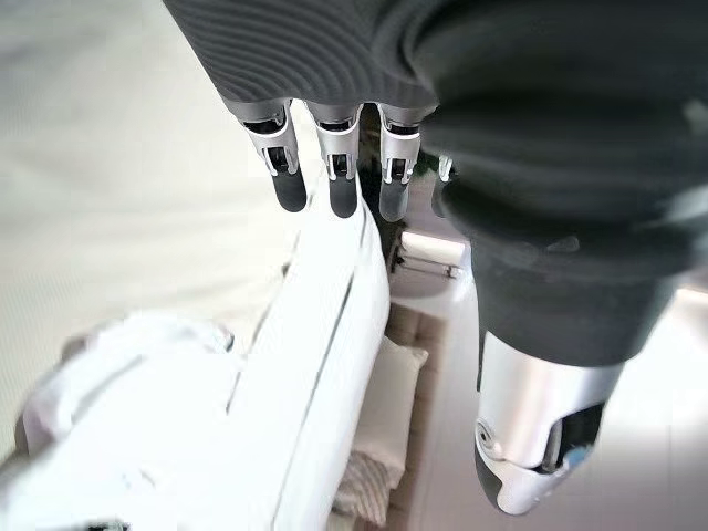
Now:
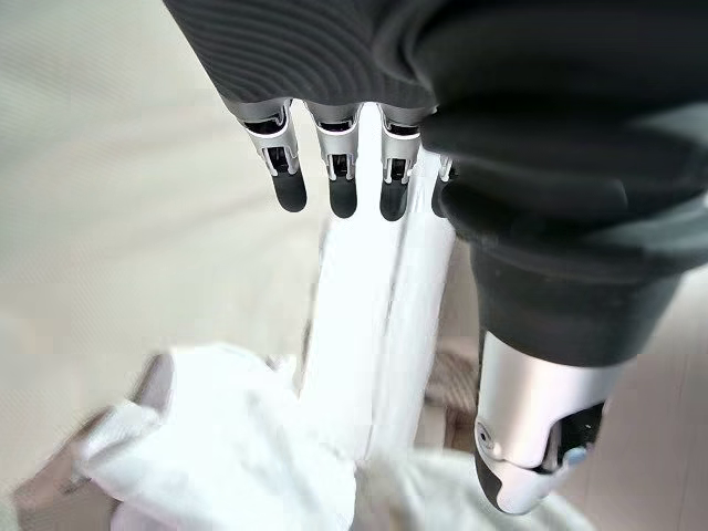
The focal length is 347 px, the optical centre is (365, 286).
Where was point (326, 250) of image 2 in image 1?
[265, 339]
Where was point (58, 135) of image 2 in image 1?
[57, 213]
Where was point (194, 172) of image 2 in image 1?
[165, 257]
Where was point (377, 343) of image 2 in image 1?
[297, 440]
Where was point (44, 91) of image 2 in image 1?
[58, 177]
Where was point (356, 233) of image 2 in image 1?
[296, 327]
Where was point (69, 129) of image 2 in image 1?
[68, 210]
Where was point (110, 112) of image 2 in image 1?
[108, 202]
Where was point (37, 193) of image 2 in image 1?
[20, 256]
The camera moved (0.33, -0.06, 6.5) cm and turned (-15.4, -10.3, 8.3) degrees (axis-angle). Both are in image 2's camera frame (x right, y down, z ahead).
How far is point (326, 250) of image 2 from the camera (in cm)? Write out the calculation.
Match in image 1: (265, 339)
Lens distortion: small
Corrected for the turn = (265, 339) rotated by (15.4, 10.3, -8.3) degrees = (332, 254)
Shift in x = 332 - 326 = 6 px, too small to triangulate
Depth by eye ≈ 56.7 cm
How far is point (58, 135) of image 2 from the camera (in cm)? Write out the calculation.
Match in image 1: (57, 213)
Lens distortion: small
Corrected for the turn = (57, 213) rotated by (15.4, 10.3, -8.3) degrees = (124, 165)
Shift in x = 124 - 58 = 66 px
Pixels from centre = 124 - 365 = -241 px
Depth = (focal length * move right - pixels from centre * move ahead) / shift = (347 * 0.33 - (-241) * 6.5) / 66 = (114.51 - (-1566.5)) / 66 = 1681.01 / 66 = 25.5 cm
